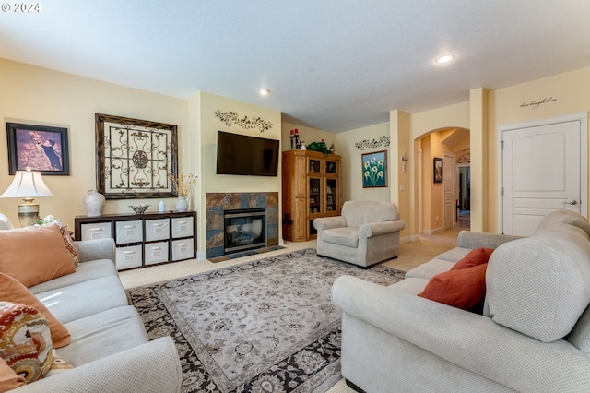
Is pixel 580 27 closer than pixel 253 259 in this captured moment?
Yes

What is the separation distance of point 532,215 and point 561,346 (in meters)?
3.95

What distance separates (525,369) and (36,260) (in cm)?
263

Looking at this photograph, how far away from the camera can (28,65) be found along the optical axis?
303 centimetres

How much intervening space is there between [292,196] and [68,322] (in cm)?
424

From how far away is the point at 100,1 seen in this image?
198cm

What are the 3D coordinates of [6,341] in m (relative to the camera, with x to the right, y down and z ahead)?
(-0.78, 0.40, 0.68)

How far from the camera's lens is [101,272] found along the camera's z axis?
1920 millimetres

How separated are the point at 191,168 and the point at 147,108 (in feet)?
3.60

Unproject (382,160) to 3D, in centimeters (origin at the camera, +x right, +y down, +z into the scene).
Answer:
(200, -81, 569)

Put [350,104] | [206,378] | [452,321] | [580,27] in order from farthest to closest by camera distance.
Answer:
1. [350,104]
2. [580,27]
3. [206,378]
4. [452,321]

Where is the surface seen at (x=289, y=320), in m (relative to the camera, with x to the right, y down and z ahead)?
(-0.04, 1.02, 2.05)

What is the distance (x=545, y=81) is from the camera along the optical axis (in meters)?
3.46

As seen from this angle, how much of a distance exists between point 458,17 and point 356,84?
153 cm

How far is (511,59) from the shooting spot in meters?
2.92

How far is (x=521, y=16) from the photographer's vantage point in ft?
7.09

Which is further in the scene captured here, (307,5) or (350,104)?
(350,104)

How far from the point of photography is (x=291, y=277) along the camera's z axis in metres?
3.05

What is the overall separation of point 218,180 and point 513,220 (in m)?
4.67

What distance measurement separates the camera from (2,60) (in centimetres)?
290

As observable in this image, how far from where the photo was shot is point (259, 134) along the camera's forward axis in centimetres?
455

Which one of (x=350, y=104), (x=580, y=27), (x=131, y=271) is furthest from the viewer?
(x=350, y=104)

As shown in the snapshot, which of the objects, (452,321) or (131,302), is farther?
(131,302)
